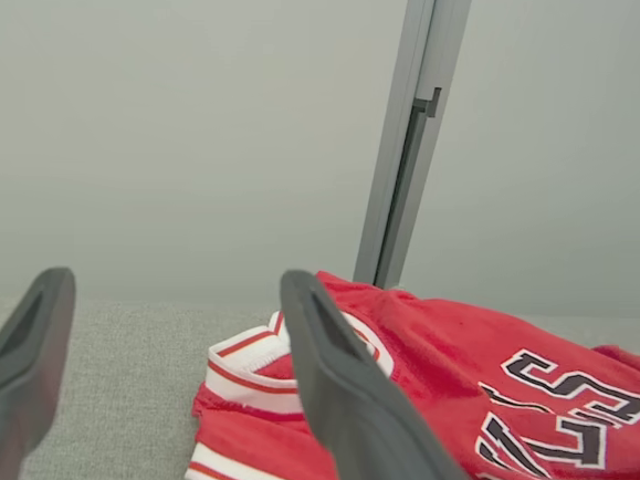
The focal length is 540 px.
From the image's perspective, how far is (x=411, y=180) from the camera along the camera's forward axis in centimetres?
73.0

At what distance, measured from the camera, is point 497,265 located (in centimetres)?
80.0

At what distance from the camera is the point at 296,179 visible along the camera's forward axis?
0.690 metres

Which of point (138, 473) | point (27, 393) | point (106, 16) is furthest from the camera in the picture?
point (106, 16)

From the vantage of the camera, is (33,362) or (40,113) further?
(40,113)

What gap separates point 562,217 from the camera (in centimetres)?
78.7

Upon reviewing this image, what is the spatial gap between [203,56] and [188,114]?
0.068 metres

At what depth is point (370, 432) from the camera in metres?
0.074

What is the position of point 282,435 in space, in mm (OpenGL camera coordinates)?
(-18, -97, -268)

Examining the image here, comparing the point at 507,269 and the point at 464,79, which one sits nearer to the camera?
the point at 464,79

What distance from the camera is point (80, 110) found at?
0.598 meters

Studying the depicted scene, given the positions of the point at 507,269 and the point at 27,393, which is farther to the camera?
the point at 507,269

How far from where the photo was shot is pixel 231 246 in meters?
0.707

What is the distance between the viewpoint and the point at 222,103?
2.075 feet

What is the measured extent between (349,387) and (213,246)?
2.095 ft

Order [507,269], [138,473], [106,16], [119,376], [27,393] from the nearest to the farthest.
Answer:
[27,393] < [138,473] < [119,376] < [106,16] < [507,269]

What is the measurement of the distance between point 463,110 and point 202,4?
333 millimetres

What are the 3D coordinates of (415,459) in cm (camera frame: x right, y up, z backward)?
(1.1, -2.7, -7.1)

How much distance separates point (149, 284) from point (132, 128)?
8.37 inches

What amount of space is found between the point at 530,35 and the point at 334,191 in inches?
10.93

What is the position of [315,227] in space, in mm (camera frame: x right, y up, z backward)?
(-7, 16, -720)

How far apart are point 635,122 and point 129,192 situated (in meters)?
0.624

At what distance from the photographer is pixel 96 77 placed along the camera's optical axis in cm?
58.9
